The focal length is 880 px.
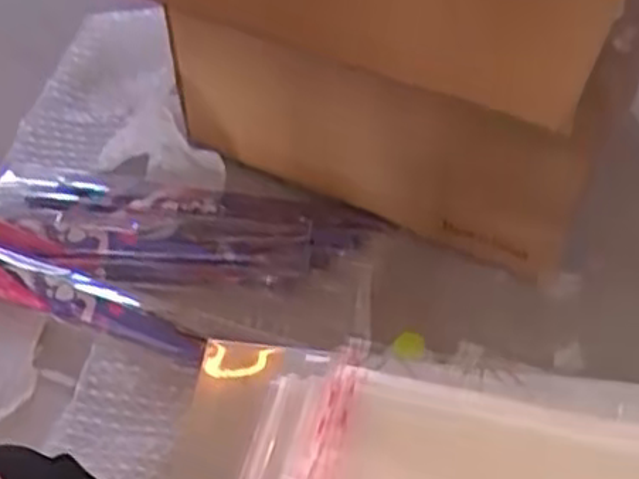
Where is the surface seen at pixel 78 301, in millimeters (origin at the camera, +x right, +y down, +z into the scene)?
(-322, 82, 1160)

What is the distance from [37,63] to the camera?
147.2 cm

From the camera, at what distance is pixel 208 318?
1.177 metres

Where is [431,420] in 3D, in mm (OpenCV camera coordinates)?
(70, 114, 553)

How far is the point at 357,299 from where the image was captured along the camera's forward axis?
1168 millimetres

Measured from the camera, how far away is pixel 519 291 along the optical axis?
47.44 inches

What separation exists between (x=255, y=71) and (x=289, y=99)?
53mm

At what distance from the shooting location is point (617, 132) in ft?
3.512

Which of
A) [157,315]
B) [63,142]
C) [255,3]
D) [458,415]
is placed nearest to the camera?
[458,415]

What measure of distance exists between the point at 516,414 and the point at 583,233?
28.00 inches

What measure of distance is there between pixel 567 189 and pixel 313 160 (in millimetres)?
333

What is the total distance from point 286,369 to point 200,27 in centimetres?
58.4

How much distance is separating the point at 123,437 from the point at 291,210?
40.3 centimetres

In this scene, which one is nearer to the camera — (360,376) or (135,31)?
(360,376)

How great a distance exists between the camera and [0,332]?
44.99 inches

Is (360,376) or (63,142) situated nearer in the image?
(360,376)

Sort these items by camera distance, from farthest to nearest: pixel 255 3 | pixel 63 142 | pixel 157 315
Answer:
pixel 63 142 > pixel 157 315 > pixel 255 3

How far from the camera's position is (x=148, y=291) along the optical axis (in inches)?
46.96

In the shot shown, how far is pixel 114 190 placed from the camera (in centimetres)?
127.2

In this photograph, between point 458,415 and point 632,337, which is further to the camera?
point 632,337

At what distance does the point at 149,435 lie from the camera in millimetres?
998

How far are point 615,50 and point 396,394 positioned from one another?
46.5cm

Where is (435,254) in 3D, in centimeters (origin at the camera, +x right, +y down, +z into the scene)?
(16.1, 2.1, 121.7)
